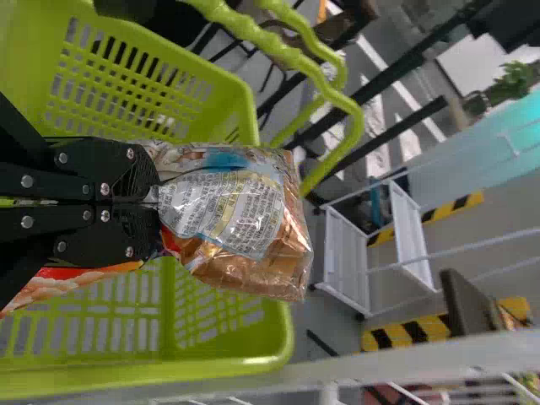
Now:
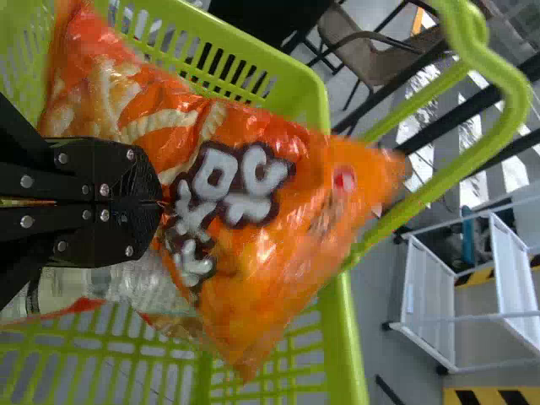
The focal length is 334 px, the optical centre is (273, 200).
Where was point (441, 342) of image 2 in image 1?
[358, 294]
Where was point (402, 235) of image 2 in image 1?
[320, 207]
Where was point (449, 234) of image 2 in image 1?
[359, 202]
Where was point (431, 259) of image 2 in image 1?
[346, 225]
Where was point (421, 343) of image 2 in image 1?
[342, 297]
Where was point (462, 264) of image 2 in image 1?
[372, 226]
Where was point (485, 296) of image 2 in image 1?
[390, 251]
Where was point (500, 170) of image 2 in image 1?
[398, 142]
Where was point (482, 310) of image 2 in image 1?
[386, 262]
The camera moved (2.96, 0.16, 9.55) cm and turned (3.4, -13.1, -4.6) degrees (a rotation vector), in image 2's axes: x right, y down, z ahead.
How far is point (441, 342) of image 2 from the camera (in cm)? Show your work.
In image 1: (358, 294)
Lens distortion: small
With the camera's turn undone = (358, 294) rotated by (-3.4, 13.1, 4.6) degrees = (439, 336)
Parallax in y = 336 - 342 = -6 px, too small to triangulate
Estimated depth ≈ 155.4 cm
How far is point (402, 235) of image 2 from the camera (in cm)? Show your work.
In image 1: (320, 207)
Lens distortion: small
With the camera's turn undone = (320, 207) rotated by (-3.4, 13.1, 4.6) degrees = (401, 235)
Parallax in x = 401 - 402 = -1 px, too small to triangulate
Estimated depth ≈ 180.1 cm
